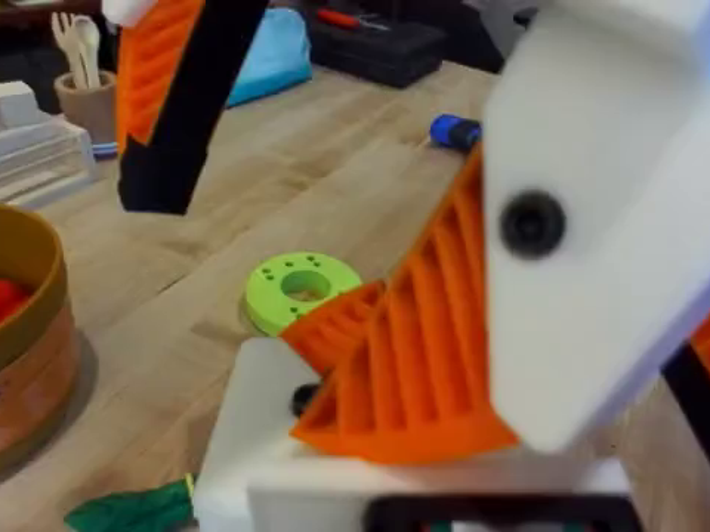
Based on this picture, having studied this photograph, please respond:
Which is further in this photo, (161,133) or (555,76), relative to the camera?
(161,133)

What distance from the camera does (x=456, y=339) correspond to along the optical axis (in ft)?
0.36

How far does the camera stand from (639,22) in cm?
7.5

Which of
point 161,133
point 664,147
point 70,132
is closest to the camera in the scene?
point 664,147

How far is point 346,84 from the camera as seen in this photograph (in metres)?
0.81

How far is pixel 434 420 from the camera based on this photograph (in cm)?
11.6

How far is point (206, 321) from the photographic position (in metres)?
0.39

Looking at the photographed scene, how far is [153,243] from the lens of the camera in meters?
0.46

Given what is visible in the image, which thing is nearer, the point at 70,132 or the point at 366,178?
the point at 70,132

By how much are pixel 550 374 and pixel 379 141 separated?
602 millimetres

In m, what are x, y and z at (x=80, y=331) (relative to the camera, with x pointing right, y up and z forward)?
(-0.186, -0.045, 0.375)

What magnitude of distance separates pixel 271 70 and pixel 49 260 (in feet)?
1.61

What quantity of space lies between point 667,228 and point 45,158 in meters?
0.54

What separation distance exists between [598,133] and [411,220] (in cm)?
44.6

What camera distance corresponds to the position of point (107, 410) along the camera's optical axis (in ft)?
1.07

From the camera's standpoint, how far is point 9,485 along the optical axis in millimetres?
286

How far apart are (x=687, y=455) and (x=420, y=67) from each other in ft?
2.24

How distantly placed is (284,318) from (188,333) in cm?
6.9

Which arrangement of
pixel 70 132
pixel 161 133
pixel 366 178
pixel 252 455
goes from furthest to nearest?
pixel 366 178, pixel 70 132, pixel 161 133, pixel 252 455

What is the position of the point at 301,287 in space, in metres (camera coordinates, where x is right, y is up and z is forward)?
(-0.042, -0.017, 0.422)

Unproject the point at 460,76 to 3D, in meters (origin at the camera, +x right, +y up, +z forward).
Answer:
(0.179, 0.320, 0.903)

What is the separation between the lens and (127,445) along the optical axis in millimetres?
309

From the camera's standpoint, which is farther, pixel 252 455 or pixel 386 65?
pixel 386 65
